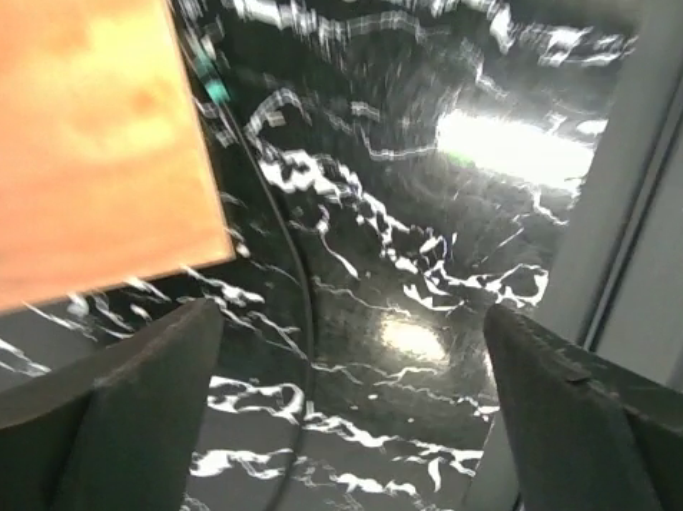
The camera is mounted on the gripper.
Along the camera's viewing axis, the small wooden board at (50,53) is 37.1 cm out.
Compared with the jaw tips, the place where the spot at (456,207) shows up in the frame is higher.
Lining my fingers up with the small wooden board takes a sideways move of 20.7 cm to the left.
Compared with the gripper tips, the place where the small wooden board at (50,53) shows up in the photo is higher.
